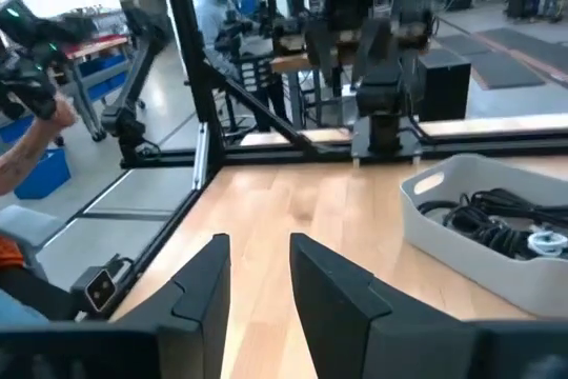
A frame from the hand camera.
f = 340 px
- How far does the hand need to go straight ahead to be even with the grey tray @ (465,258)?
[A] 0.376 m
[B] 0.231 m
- B
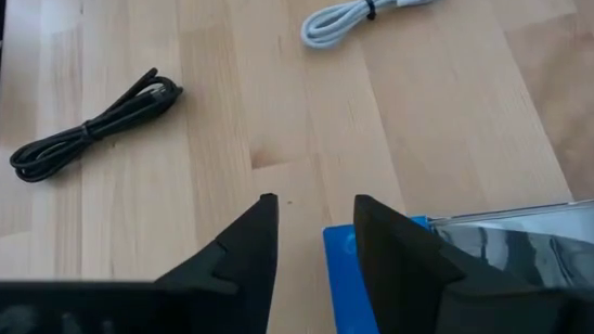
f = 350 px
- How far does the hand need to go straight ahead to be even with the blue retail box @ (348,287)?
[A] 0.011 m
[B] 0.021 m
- B
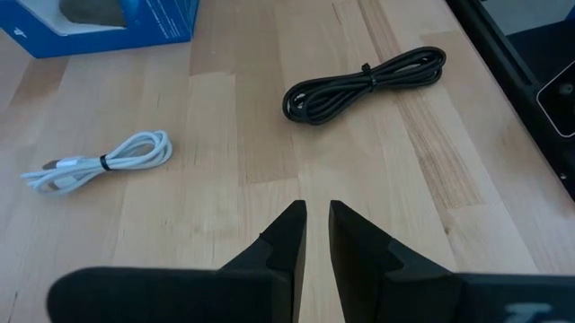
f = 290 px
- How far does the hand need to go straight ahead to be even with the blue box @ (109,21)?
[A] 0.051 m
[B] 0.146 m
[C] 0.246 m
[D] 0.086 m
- C
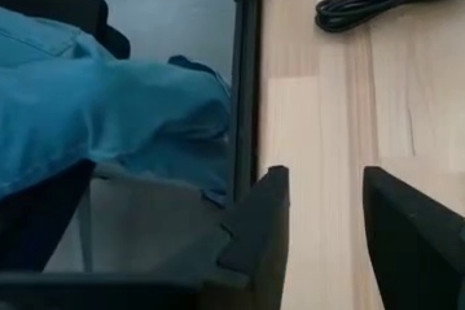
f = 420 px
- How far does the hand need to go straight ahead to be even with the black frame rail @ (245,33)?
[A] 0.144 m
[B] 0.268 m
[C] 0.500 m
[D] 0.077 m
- B
